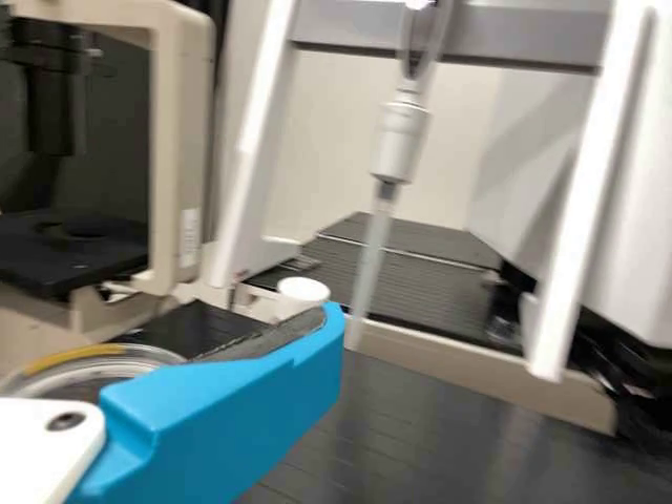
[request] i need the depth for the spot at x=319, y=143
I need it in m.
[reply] About 1.045 m.
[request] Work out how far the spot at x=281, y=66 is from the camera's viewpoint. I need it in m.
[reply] About 0.383 m.
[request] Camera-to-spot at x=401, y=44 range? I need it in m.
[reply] About 0.336 m.
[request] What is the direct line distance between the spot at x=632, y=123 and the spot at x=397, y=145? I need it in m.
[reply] About 0.155 m.
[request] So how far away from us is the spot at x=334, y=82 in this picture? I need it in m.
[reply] About 1.004 m.
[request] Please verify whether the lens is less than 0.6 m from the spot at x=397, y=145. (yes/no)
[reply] Yes.
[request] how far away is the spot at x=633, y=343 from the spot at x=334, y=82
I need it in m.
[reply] About 0.830 m.
